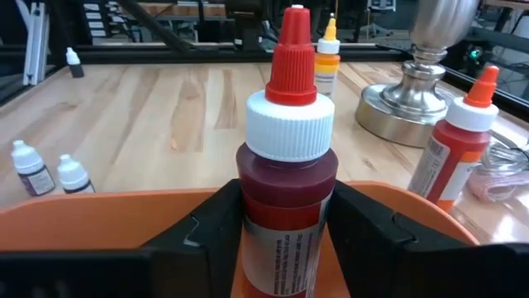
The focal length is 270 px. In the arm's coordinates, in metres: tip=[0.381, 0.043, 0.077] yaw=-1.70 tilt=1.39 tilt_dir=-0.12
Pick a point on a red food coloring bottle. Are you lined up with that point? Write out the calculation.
Red food coloring bottle: pixel (284, 186)
Spot straight below the gripper: (289, 193)
Offset right in the image ≈ -0.004 m
Offset up in the image ≈ -0.021 m (measured in the arm's xy plane; from this camera angle, the point appears above the landing spot)
Image right, in the arm's axes = (cos(yaw), sin(yaw)) = (cos(-1.70), sin(-1.70)) = (-0.129, -0.992)
Image up, in the arm's axes = (-sin(yaw), cos(yaw)) = (0.992, -0.129)
Move = offset right * image right + offset up * image up = -0.004 * (-0.129, -0.992) + (-0.021) * (0.992, -0.129) = (-0.020, 0.007) m
New position = tip + move = (0.381, 0.043) + (-0.020, 0.007) = (0.361, 0.050) m
Distance to move = sqrt((-0.020)^2 + 0.007^2) = 0.021 m
Lined up (within 0.02 m)? 0.021 >= 0.02, so no
